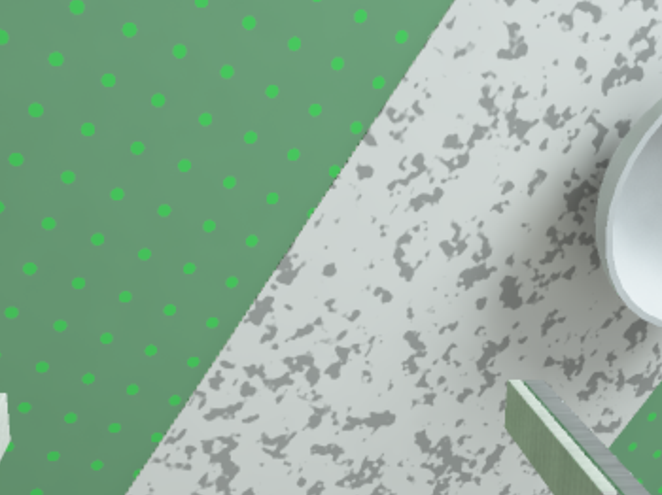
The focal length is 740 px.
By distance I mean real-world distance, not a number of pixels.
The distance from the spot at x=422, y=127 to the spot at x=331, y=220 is 5.0cm.
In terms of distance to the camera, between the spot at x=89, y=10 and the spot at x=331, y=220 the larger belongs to the spot at x=331, y=220.
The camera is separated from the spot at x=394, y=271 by 31.3cm.
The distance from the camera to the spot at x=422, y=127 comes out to 29.0cm.
